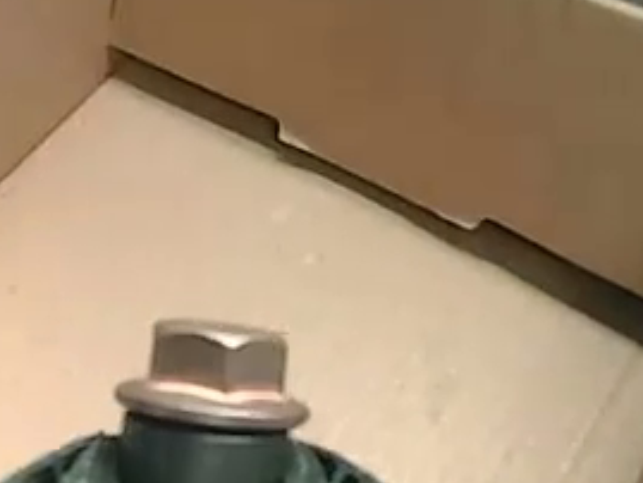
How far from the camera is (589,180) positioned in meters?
0.208

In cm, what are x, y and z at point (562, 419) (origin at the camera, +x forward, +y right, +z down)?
(20.4, 4.5, 3.3)

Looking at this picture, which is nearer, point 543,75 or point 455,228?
point 543,75

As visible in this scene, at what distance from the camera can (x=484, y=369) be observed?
21.0cm

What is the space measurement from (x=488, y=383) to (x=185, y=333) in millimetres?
106

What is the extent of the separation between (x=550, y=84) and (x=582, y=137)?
0.011m

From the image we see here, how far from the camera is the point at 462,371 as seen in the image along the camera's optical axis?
210 mm

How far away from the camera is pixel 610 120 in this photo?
200mm

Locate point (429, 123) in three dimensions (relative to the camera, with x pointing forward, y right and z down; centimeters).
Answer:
(22.0, 2.2, -2.4)

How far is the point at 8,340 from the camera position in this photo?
21.3 cm

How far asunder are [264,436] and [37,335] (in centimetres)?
11.5

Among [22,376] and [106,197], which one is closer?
[22,376]

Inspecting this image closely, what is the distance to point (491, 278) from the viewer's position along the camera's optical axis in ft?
0.730

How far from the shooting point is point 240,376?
4.43 inches

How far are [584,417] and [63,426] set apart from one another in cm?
9.8

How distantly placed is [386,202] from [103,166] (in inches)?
2.52

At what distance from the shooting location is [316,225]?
23.0cm

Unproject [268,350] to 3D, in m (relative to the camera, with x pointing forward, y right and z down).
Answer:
(0.116, -0.006, 0.012)

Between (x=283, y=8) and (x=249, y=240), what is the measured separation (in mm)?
49

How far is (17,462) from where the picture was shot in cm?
19.7
